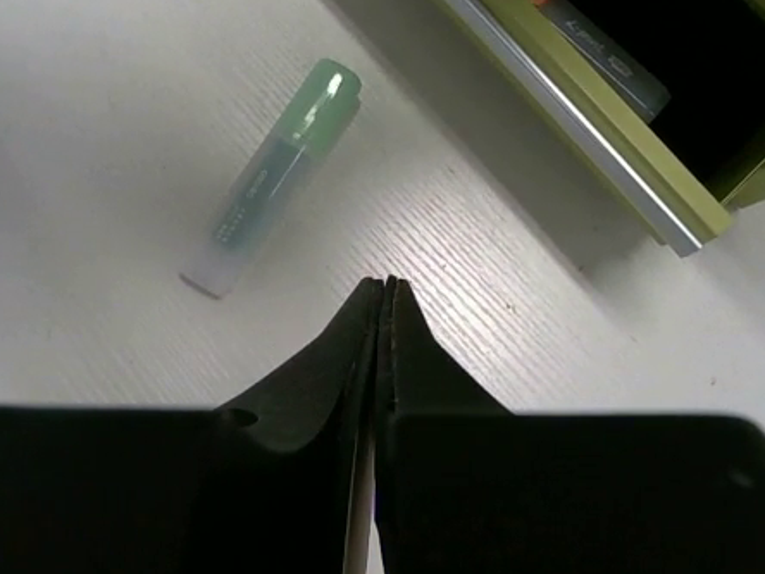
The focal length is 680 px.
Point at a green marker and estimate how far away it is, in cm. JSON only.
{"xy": [323, 107], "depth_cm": 30.5}
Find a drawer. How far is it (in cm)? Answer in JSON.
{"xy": [745, 90], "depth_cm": 32.9}
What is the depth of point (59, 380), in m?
0.280
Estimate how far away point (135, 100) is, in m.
0.311
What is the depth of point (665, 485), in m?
0.032
